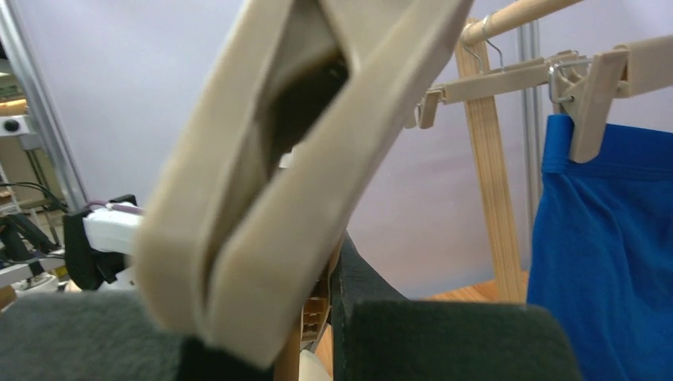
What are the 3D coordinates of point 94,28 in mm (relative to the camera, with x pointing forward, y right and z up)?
(661, -467, 313)

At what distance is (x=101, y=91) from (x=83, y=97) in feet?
0.121

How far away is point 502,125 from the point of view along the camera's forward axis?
2.629 ft

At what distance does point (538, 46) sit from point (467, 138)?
0.788ft

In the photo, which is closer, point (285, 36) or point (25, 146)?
point (285, 36)

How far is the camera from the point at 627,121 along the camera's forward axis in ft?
1.899

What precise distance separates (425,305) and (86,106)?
2.800 feet

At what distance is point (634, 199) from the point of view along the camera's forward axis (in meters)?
0.201

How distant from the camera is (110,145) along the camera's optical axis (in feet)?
2.331

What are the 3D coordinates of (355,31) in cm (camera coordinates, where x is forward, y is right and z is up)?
(6.1, 0.4, 2.8)

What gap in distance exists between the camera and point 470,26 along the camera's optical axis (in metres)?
0.517

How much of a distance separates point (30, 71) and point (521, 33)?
100.5 cm

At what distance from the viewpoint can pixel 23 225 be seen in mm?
1145

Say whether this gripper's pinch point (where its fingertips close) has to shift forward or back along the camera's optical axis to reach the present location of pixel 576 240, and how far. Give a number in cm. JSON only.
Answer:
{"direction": "forward", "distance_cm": 3.8}

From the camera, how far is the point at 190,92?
2.312ft

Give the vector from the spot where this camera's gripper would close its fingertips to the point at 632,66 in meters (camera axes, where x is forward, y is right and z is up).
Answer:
(0.027, 0.162, 0.083)

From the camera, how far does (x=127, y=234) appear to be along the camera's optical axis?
0.438m

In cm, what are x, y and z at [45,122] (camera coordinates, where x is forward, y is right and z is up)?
(67.6, -57.6, 13.2)

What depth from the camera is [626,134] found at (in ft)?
0.606

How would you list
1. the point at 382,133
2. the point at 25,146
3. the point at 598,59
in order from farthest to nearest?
1. the point at 25,146
2. the point at 598,59
3. the point at 382,133

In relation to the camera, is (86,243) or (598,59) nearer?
(598,59)

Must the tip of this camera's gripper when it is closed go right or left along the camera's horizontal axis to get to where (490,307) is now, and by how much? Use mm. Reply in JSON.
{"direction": "right", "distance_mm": 21}

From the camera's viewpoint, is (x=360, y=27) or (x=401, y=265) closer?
(x=360, y=27)

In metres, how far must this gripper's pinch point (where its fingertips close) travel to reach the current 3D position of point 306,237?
0.097

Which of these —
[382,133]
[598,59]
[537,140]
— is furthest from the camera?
[537,140]

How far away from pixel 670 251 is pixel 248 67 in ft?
0.978

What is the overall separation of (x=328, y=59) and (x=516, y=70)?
493mm
